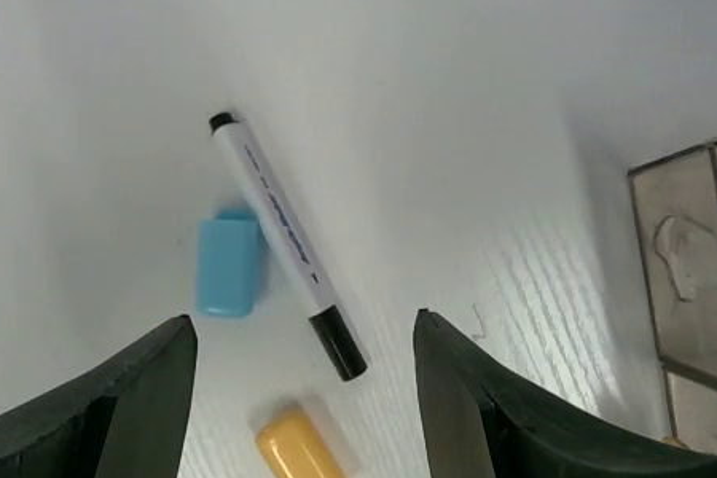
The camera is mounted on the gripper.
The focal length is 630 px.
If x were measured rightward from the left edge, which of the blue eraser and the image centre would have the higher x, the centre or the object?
the centre

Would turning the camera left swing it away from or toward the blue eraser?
toward

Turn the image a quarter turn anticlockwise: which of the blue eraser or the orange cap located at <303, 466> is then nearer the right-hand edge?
the orange cap

